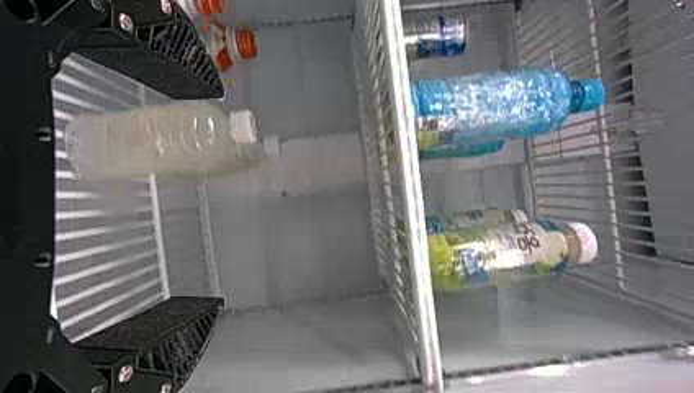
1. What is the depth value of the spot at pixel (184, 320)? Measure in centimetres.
14.1 centimetres
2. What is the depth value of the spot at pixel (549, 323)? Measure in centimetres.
40.8 centimetres
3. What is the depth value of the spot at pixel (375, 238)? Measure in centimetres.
60.3 centimetres
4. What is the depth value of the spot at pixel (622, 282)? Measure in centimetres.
44.4 centimetres
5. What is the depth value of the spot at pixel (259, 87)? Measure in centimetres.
60.4 centimetres
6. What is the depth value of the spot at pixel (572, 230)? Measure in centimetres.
33.9 centimetres
